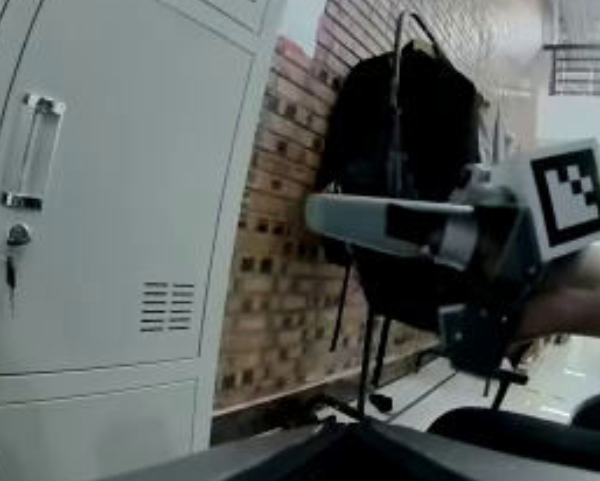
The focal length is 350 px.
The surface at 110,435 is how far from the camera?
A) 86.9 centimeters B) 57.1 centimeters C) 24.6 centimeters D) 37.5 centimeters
D
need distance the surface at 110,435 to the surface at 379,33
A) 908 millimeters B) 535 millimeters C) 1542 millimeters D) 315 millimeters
C
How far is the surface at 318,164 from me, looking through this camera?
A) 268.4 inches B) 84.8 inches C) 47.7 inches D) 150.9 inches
C
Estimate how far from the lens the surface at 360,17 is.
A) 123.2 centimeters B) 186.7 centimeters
A
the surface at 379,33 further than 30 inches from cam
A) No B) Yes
B
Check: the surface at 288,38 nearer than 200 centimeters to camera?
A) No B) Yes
B
